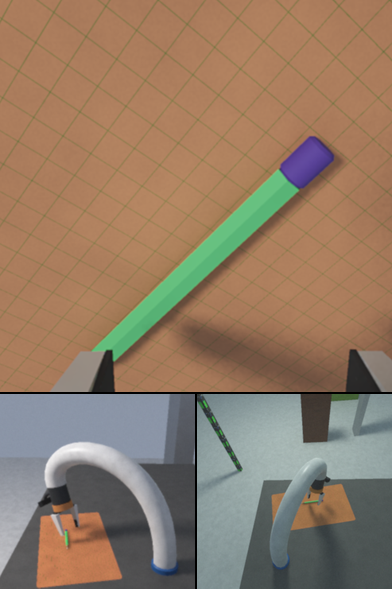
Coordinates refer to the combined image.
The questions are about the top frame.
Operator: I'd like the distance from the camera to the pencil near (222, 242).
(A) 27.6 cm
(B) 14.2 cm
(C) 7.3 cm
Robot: B
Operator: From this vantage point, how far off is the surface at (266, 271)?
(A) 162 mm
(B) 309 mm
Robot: A
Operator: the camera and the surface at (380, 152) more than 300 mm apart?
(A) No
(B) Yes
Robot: A
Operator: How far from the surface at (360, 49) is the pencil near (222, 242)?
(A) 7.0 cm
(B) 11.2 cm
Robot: A
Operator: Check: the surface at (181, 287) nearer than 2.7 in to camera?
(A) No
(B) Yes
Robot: A
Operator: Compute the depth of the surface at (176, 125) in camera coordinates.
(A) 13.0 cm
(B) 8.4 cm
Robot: A
